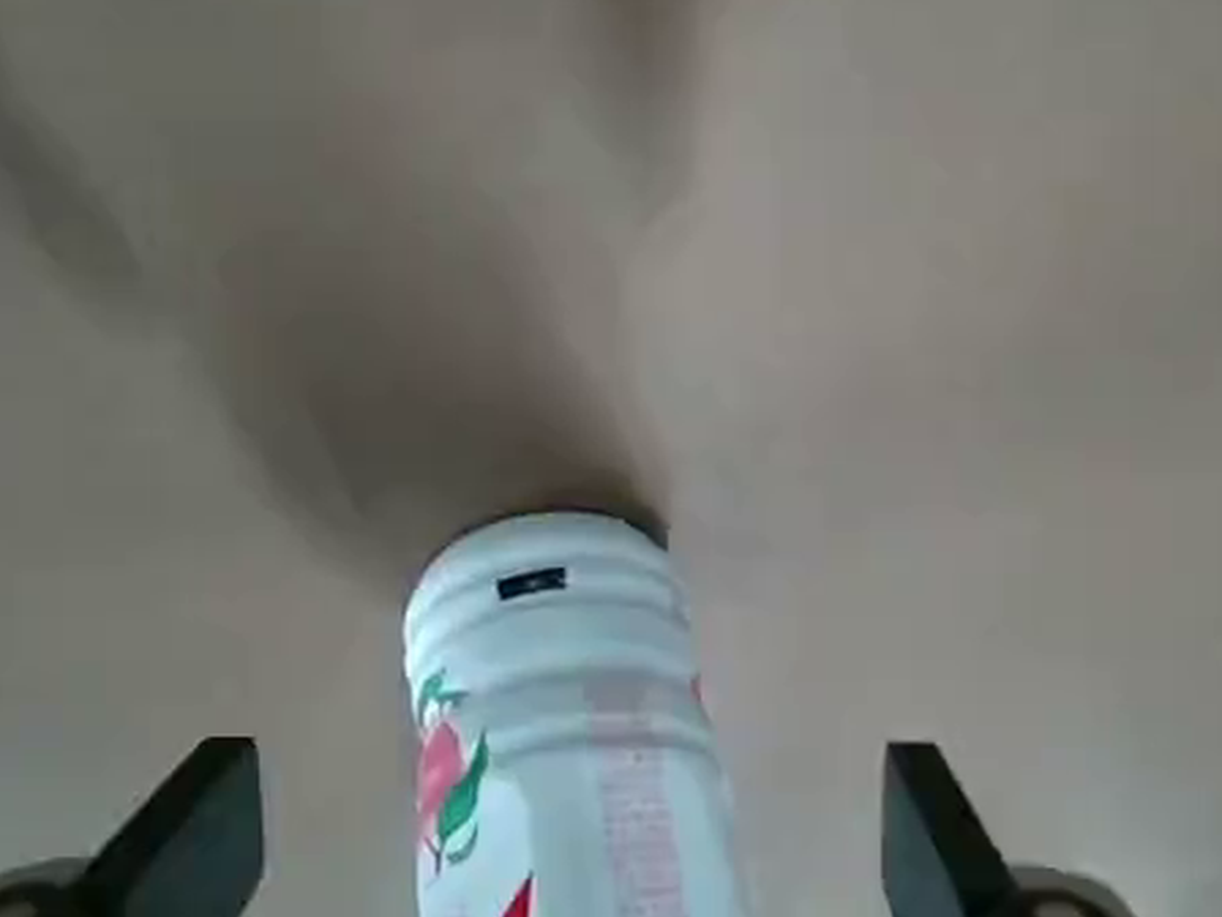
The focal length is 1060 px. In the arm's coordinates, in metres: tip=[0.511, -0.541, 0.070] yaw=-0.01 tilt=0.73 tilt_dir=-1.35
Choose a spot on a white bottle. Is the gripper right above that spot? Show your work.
White bottle: pixel (579, 839)
Going straight down, the gripper lands at: (519, 395)
Offset right in the picture ≈ -0.002 m
Offset up in the picture ≈ -0.037 m
Picture right, in the arm's axes = (cos(yaw), sin(yaw)) = (cos(-0.01), sin(-0.01)) = (1.000, -0.010)
Picture up, in the arm's axes = (-sin(yaw), cos(yaw)) = (0.010, 1.000)
Move = offset right × picture right + offset up × picture up = -0.002 × (1.000, -0.010) + (-0.037) × (0.010, 1.000) = (-0.002, -0.037) m
New position = tip + move = (0.511, -0.541) + (-0.002, -0.037) = (0.509, -0.578) m
Length of the move = √((-0.002)² + (-0.037)²) = 0.037 m
Lined up (within 0.02 m)? 0.037 ≥ 0.02, so no
